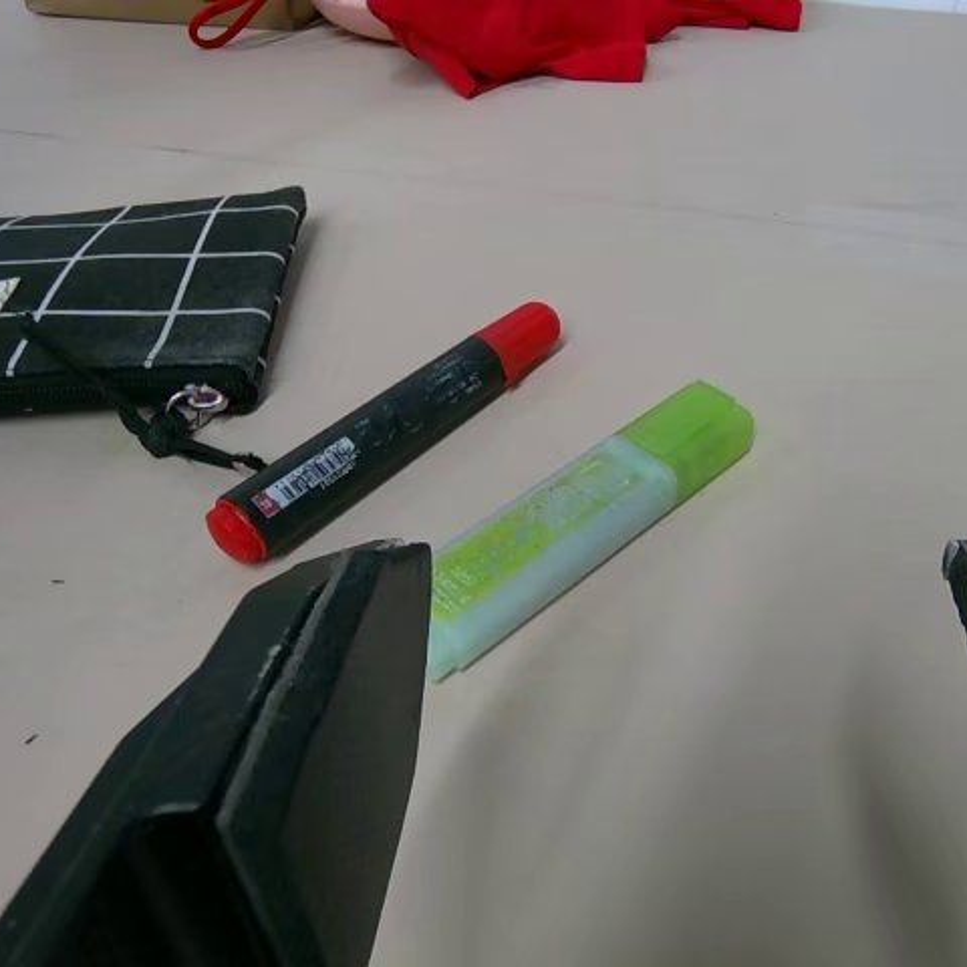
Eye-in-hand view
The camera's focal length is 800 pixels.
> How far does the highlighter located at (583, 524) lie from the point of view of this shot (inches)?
about 7.2 inches
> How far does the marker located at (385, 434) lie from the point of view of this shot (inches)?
about 8.1 inches
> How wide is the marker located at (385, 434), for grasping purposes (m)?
about 0.019 meters
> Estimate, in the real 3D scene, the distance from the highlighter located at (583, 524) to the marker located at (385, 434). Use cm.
about 6.2 centimeters
